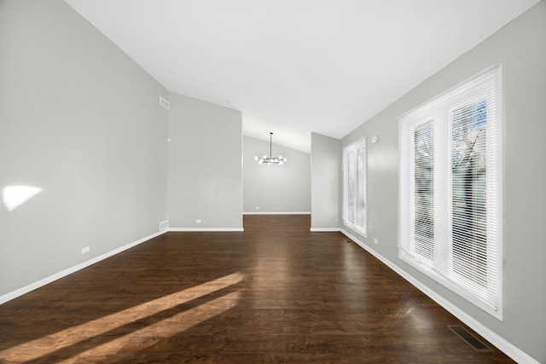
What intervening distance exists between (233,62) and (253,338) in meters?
3.94

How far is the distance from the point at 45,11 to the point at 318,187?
5.93m

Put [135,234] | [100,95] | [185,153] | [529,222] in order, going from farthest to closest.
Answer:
[185,153], [135,234], [100,95], [529,222]

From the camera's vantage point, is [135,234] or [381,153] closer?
[381,153]

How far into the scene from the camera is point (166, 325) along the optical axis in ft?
6.57

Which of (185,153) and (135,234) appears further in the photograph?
(185,153)

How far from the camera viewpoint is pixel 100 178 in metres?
3.71

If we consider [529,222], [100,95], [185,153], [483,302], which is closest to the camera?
[529,222]

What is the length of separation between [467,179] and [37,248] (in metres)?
4.95

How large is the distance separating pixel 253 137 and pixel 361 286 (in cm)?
829

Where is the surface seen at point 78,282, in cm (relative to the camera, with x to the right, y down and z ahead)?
(-257, 133, 287)

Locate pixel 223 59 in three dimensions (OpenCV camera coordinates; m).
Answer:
(-0.85, -2.12, 3.73)

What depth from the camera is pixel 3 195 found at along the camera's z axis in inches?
93.5

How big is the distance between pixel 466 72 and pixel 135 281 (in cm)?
447

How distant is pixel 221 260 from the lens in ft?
12.4

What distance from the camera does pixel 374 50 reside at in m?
2.34

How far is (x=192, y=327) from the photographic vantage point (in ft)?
6.48

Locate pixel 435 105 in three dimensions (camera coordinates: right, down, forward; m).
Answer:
(1.89, -0.89, 2.52)

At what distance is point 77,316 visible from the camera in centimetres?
213

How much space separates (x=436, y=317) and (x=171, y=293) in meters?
2.86

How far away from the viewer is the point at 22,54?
2.54 metres

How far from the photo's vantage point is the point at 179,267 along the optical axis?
345 centimetres

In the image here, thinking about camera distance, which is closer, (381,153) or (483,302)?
(483,302)
